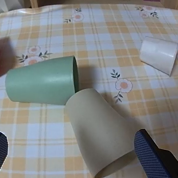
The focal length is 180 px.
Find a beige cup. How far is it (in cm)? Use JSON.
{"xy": [101, 136], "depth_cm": 18.7}
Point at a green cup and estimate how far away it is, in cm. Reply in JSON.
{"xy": [40, 81], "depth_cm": 24.6}
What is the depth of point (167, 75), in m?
0.310
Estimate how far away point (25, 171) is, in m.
0.228
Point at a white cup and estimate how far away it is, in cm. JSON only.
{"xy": [159, 55], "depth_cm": 28.1}
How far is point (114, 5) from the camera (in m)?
0.462
